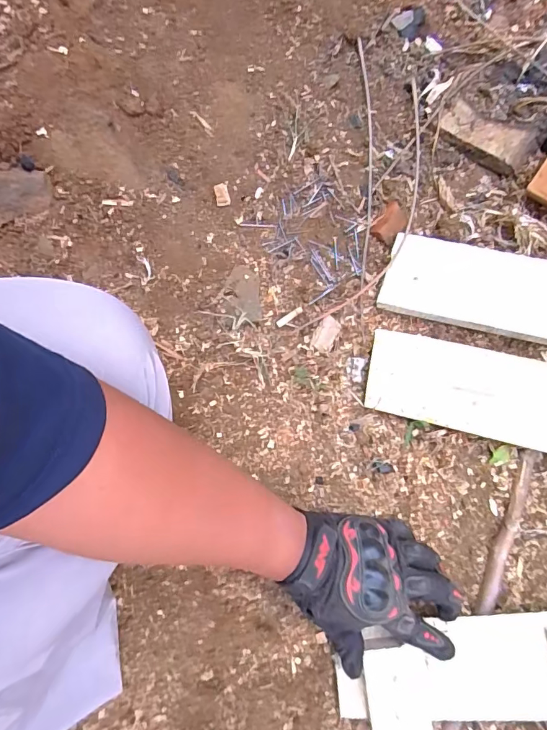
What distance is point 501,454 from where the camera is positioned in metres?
0.47

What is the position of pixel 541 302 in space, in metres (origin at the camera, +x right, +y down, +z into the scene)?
(0.296, -0.069, 0.489)

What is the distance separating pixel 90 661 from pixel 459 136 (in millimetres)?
693

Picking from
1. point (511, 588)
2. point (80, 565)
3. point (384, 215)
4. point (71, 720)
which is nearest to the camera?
point (80, 565)

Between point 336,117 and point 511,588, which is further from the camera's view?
point 336,117

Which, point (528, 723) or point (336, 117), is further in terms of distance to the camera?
point (336, 117)

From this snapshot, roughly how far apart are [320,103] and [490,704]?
0.66 m

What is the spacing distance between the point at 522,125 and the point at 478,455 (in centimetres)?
41.8

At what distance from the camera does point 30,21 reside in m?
0.45

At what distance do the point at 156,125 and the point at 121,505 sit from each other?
0.43 m

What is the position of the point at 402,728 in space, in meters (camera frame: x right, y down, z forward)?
(0.117, 0.329, 0.400)

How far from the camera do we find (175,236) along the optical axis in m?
0.49

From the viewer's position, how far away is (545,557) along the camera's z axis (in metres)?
0.45

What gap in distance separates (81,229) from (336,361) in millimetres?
304

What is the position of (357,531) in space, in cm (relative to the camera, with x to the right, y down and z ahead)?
(7.9, 15.5, 41.4)

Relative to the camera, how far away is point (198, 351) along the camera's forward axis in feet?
1.54

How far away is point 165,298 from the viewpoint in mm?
478

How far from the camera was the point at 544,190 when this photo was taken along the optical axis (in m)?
0.51

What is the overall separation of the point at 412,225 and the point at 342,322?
16.0 cm

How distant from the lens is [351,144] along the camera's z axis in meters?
0.55

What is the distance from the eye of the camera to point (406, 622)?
1.293 ft

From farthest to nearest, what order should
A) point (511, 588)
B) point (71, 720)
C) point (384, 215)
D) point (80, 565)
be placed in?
point (384, 215) > point (511, 588) > point (71, 720) > point (80, 565)

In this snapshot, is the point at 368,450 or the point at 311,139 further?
the point at 311,139
